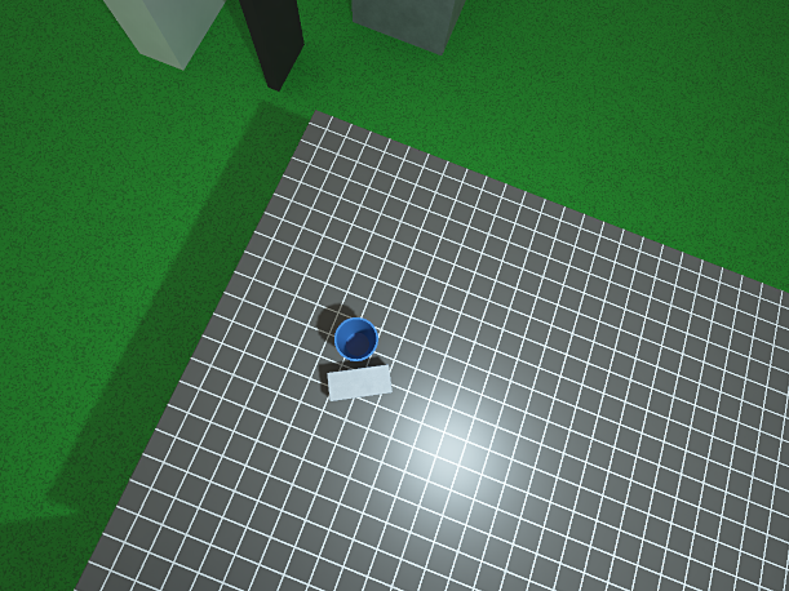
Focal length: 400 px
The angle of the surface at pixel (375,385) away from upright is 90 deg.
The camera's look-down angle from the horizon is 77 deg.
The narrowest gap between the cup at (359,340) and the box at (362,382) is 1.4 centimetres.
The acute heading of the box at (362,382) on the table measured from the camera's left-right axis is 8 deg.
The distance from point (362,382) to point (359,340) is 8.5 centimetres.
